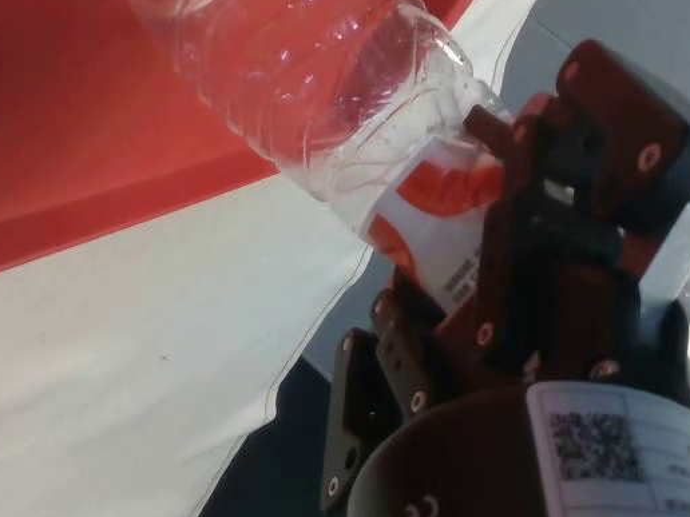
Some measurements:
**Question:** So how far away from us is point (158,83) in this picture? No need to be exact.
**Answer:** 0.30m

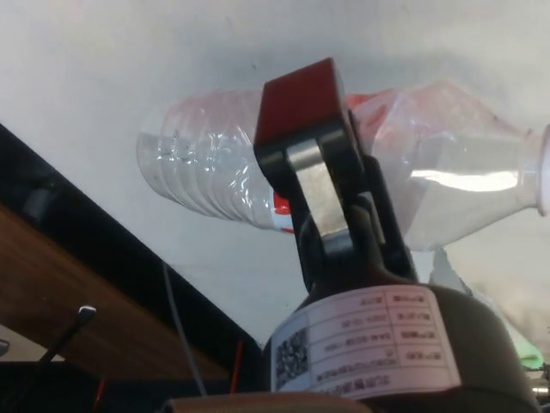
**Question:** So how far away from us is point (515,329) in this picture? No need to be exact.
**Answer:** 0.70m

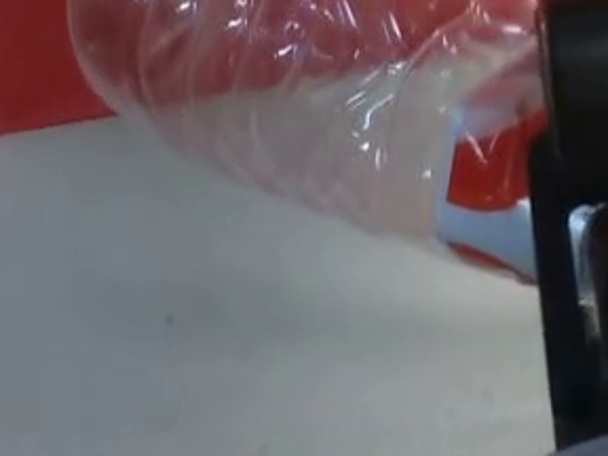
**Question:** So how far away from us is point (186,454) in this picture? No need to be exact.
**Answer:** 0.53m

